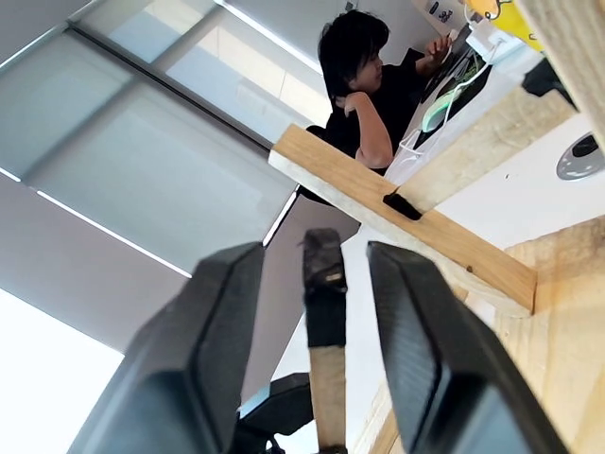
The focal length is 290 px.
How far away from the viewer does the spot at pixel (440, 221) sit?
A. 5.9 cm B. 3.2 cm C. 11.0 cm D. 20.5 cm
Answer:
D. 20.5 cm
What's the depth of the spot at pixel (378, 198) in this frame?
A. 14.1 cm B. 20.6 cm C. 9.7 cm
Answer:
B. 20.6 cm
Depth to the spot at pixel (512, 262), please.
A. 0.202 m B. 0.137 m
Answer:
A. 0.202 m
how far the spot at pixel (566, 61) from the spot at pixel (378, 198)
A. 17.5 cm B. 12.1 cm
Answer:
B. 12.1 cm
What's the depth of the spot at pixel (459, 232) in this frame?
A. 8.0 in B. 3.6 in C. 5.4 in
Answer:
A. 8.0 in
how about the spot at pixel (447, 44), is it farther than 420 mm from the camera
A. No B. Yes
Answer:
B. Yes
